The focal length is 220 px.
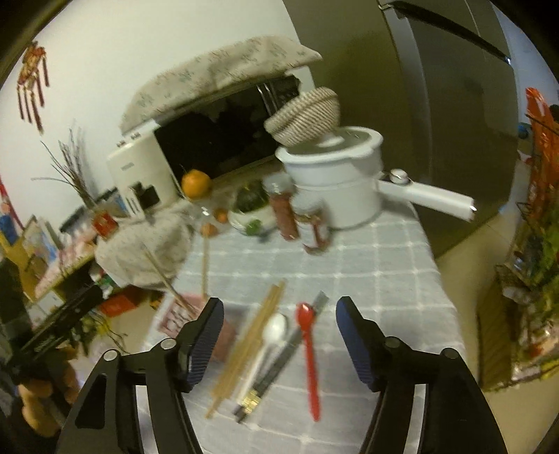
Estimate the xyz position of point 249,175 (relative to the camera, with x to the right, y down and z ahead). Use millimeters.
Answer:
(-99, -221, 649)

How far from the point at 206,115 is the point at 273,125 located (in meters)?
0.243

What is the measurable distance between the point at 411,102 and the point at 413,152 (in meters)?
0.134

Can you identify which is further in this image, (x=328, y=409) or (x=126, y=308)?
(x=126, y=308)

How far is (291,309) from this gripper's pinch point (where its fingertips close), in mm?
236

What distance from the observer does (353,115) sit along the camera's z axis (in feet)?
2.032

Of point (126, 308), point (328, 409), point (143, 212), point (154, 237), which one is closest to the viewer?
point (328, 409)

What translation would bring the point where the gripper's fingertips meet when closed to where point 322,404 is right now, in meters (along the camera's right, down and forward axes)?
(0.052, 0.169, 0.089)

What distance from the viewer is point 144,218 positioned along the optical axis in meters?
0.660

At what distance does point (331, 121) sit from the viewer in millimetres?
370

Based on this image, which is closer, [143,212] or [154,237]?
[143,212]

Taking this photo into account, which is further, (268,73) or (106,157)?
(106,157)

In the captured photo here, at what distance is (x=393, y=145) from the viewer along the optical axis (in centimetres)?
50.0

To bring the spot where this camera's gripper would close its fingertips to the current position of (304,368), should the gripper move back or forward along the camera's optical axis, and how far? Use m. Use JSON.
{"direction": "forward", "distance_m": 0.138}

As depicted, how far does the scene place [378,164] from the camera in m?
0.380

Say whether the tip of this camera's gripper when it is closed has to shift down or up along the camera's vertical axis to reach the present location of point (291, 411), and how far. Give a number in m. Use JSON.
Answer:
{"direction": "down", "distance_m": 0.182}

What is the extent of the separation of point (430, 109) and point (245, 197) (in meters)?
0.493

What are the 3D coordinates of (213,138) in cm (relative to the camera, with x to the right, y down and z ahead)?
(-19.2, -30.6, 54.1)

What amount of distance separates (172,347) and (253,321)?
0.296m

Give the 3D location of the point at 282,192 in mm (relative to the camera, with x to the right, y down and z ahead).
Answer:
(3, -104, 416)

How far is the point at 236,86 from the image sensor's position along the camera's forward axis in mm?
465

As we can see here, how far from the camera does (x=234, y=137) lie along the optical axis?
555 millimetres

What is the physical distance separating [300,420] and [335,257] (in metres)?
0.296

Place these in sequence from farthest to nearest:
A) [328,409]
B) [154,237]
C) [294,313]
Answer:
[154,237] → [294,313] → [328,409]

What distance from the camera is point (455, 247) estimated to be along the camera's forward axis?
64.9 centimetres

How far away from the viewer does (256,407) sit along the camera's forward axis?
236 mm

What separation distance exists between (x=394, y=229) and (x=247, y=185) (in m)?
0.363
